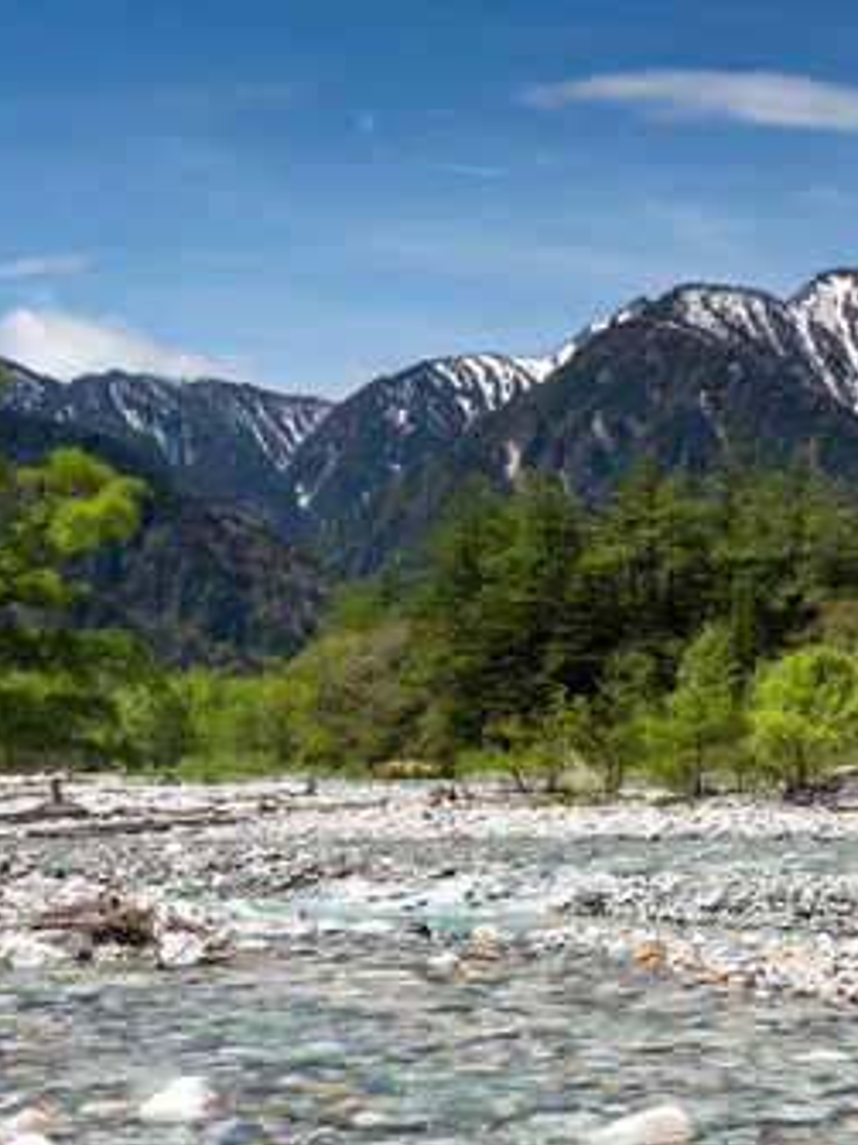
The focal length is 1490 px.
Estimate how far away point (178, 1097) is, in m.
6.88
